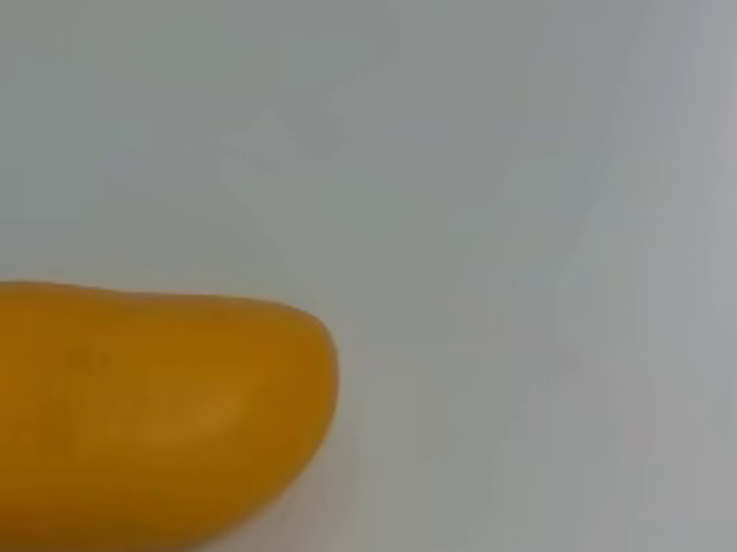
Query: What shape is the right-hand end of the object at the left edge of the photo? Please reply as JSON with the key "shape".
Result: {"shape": "rounded"}
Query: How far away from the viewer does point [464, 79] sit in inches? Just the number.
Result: 18.6
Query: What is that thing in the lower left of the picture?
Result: It is a smooth, yellow-orange object that looks like a fruit or vegetable, though its exact kind isn't clear.
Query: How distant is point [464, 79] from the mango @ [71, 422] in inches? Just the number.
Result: 7.1
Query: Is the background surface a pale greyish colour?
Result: Yes, the background surface is pale grey.
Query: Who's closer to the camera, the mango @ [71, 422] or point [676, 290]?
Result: mango @ [71, 422]
